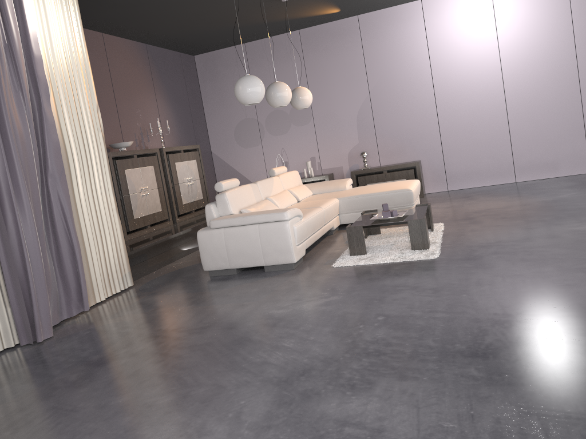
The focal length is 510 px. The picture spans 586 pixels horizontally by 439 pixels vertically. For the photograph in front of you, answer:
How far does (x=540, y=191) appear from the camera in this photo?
6500mm

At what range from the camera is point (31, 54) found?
388 cm

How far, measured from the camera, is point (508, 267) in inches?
139

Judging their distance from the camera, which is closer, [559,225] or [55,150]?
[55,150]

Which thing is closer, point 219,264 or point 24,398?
point 24,398

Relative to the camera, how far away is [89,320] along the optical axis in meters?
3.93

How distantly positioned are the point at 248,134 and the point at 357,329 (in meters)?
6.51

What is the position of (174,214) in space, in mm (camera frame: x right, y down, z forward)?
(-1663, 276, 7132)

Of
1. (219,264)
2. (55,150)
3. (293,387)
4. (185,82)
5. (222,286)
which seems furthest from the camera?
(185,82)

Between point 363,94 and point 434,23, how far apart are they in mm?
1505

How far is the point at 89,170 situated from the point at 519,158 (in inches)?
241

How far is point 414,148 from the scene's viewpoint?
8.13m

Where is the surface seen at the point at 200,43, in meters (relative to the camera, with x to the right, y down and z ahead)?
(-1.52, -2.46, 8.26)

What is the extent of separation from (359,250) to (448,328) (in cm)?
195

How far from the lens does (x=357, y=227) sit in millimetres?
4544

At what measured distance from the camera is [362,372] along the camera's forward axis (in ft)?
7.54

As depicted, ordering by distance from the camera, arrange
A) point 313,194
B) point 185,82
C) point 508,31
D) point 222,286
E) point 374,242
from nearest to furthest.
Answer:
point 222,286
point 374,242
point 313,194
point 508,31
point 185,82

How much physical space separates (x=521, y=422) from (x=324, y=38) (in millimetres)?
7404

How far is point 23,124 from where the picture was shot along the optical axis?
12.2 ft

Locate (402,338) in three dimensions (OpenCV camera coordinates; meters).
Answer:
(0.56, 0.74, 2.61)

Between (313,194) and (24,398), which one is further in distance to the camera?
(313,194)

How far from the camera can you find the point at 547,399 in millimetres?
1844

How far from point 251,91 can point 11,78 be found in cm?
205
